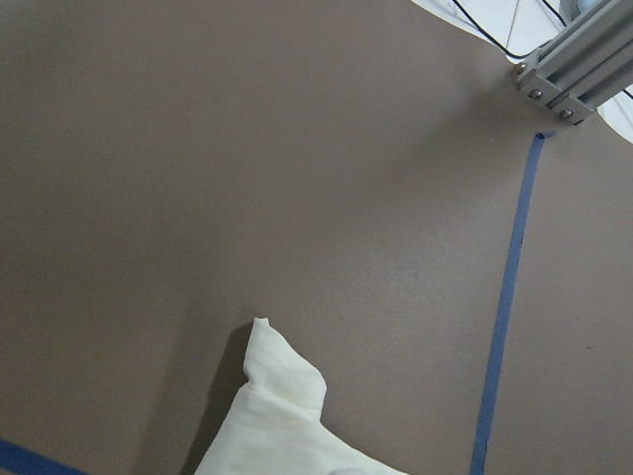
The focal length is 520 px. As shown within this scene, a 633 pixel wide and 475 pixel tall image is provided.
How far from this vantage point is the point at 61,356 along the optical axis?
0.251 metres

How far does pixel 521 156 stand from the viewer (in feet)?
1.351

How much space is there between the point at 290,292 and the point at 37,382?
0.434 feet

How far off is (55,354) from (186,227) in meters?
0.091

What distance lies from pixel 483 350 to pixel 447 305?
0.120 ft

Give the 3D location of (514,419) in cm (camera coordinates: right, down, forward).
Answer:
(12.4, 11.4, 32.6)

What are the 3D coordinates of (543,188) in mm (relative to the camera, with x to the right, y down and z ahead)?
(180, -39, 409)

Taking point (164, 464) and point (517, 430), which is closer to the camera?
point (164, 464)

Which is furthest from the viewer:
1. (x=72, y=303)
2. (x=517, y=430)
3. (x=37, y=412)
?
(x=517, y=430)

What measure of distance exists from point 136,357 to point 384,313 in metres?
0.144

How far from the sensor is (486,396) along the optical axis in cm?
32.5

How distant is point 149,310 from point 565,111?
36.5 cm

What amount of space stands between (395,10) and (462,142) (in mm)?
123

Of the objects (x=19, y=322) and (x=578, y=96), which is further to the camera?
(x=578, y=96)

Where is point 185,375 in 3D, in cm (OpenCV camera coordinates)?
(-6.6, 7.0, 26.8)

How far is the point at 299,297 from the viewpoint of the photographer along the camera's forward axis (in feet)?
0.999

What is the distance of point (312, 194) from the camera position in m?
0.331

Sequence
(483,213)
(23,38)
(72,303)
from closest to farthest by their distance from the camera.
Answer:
(72,303) < (23,38) < (483,213)

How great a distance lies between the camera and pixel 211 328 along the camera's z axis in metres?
0.280

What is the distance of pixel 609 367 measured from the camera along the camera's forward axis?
369mm

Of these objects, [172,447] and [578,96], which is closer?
[172,447]

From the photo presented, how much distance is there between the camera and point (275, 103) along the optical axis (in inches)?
13.60

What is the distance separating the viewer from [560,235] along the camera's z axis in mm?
397
